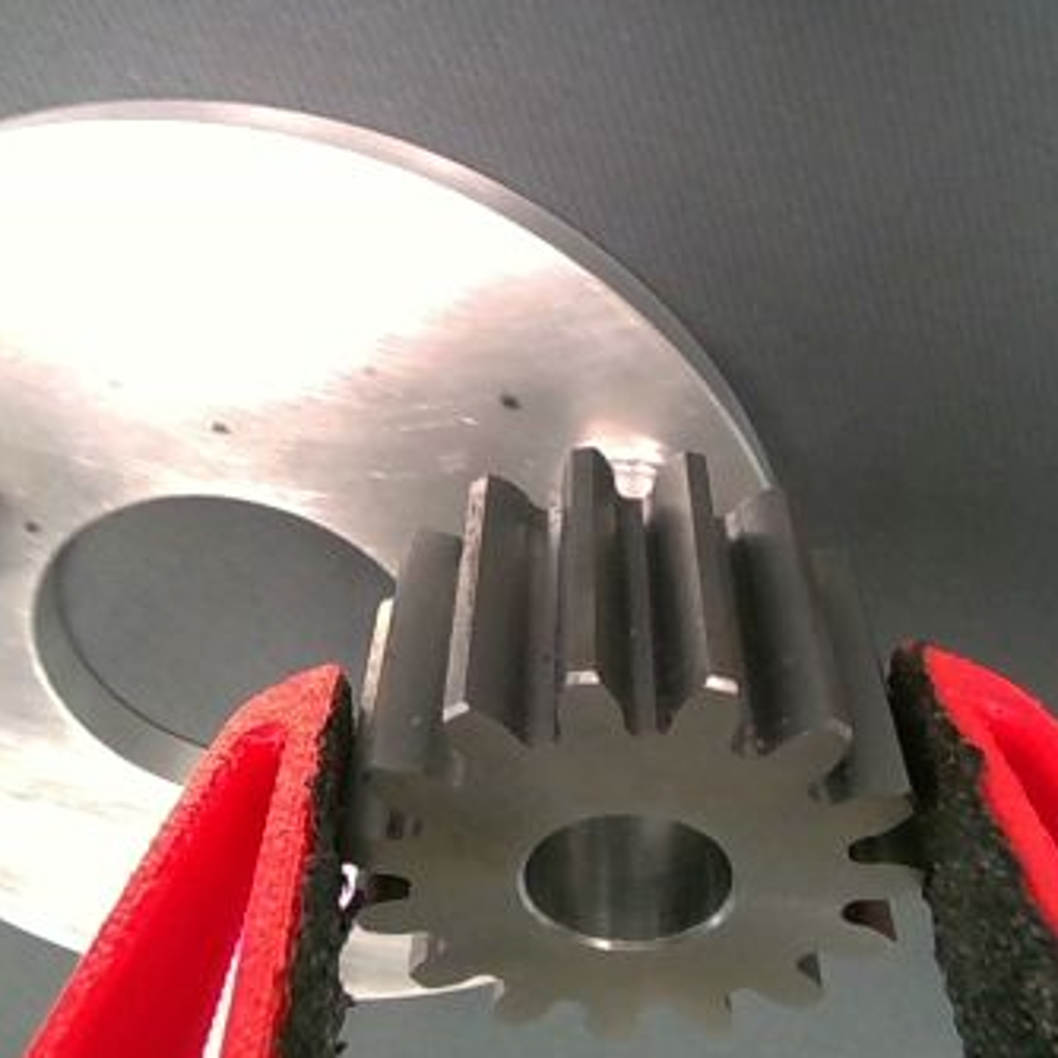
[INFO] width across the spur gear near (625, 742): 0.036 m
[INFO] more remote of the spur gear near (625, 742) and the disc near (274, 308): the disc
